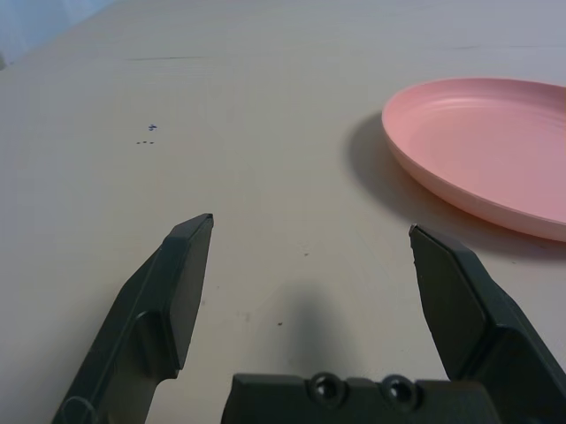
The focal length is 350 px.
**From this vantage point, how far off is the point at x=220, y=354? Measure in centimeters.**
It's about 16 cm away.

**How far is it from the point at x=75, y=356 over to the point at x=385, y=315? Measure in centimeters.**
It comes to 15 cm.

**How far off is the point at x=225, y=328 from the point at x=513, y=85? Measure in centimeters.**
Best guess: 31 cm.

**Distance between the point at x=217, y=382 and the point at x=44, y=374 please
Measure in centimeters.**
Somewhere around 8 cm.

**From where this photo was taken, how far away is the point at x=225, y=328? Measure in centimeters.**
I'd say 17 cm.

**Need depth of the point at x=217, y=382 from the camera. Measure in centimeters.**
I'd estimate 15 cm.

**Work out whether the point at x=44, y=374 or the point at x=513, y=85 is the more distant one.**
The point at x=513, y=85 is further.

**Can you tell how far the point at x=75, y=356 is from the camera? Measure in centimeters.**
I'd say 16 cm.

